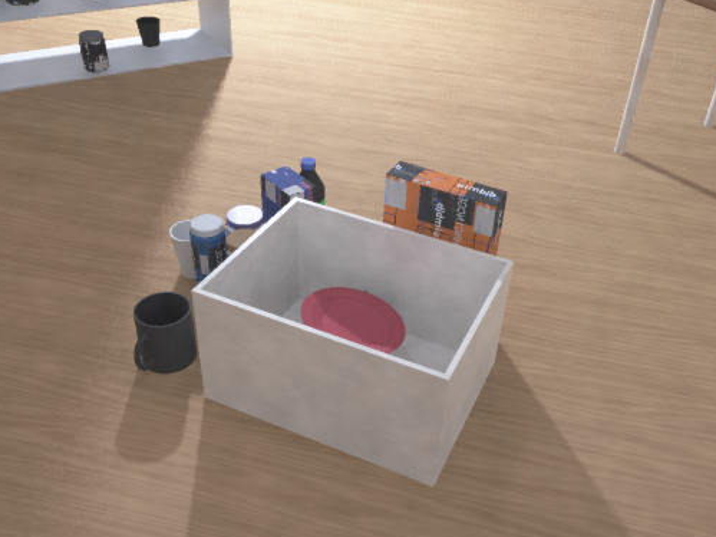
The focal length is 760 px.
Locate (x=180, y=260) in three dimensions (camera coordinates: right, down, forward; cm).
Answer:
(-33.9, -1.5, 147.6)

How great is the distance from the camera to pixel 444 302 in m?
1.300

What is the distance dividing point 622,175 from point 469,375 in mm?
1005

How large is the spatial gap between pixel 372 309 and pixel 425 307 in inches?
4.37

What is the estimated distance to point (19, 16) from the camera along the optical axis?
2.076 meters

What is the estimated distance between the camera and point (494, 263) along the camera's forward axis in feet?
3.969

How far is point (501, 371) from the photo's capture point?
131.3 cm

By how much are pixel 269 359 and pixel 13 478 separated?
0.395 m

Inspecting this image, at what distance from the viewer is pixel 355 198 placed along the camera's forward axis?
1.760 meters

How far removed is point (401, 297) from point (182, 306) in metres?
0.374

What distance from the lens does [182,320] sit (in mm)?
1244

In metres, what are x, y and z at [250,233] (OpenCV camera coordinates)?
(-0.191, -0.063, 1.366)

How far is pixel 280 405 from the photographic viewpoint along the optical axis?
117.1 centimetres

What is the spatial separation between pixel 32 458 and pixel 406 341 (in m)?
0.624

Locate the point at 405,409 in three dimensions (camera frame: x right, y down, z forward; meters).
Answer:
(0.067, 0.196, 1.050)

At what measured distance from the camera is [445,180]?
1.272 metres

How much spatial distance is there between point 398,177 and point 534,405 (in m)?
0.446

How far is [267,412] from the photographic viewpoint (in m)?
1.195
